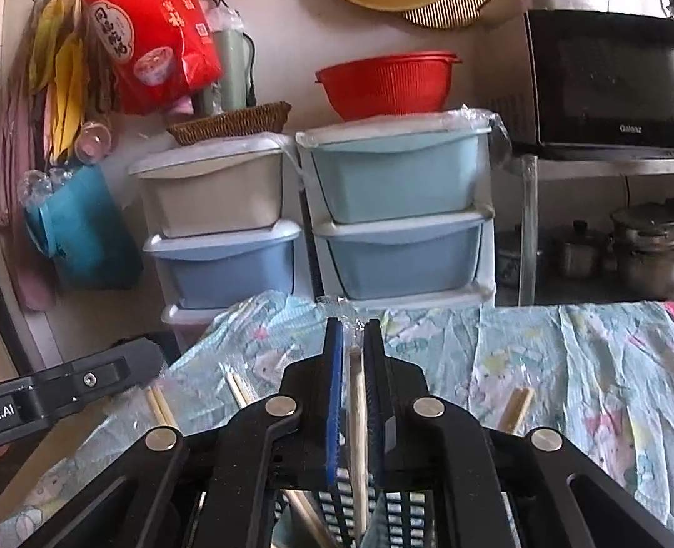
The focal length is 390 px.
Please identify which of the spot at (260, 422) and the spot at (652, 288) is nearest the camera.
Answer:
The spot at (260, 422)
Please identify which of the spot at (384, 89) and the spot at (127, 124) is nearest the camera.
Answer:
The spot at (384, 89)
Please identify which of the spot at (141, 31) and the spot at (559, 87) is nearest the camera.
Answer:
The spot at (559, 87)
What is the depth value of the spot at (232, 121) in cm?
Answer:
68.9 cm
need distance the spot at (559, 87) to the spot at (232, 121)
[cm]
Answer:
62.0 cm
